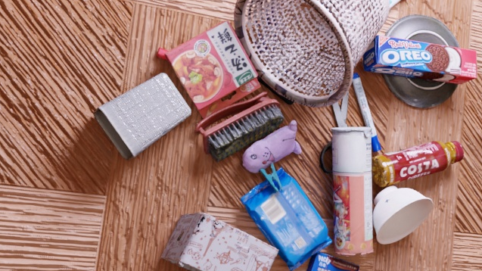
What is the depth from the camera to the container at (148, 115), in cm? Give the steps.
Edges: (108, 137), (177, 89)
Actual size parallel to the image plane ≈ 12.9 cm
Size in pixels = √((177 - 108)² + (137 - 89)²) = 84 px
Focal length ≈ 690 px
Depth = focal length × actual size / size in pixels = 690 × 12.9 / 84 = 106.0 cm
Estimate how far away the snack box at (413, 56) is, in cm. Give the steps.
Edges: (364, 53), (477, 69)
Actual size parallel to the image plane ≈ 20.5 cm
Size in pixels = √((477 - 364)² + (69 - 53)²) = 114 px
Depth = focal length × actual size / size in pixels = 690 × 20.5 / 114 = 124.1 cm
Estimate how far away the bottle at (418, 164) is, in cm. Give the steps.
Edges: (372, 173), (462, 147)
Actual size parallel to the image plane ≈ 17.1 cm
Size in pixels = √((462 - 372)² + (173 - 147)²) = 94 px
Depth = focal length × actual size / size in pixels = 690 × 17.1 / 94 = 125.5 cm
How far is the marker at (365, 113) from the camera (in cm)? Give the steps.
Edges: (353, 73), (378, 153)
Actual size parallel to the image plane ≈ 15.0 cm
Size in pixels = √((378 - 353)² + (153 - 73)²) = 84 px
Depth = focal length × actual size / size in pixels = 690 × 15.0 / 84 = 123.2 cm
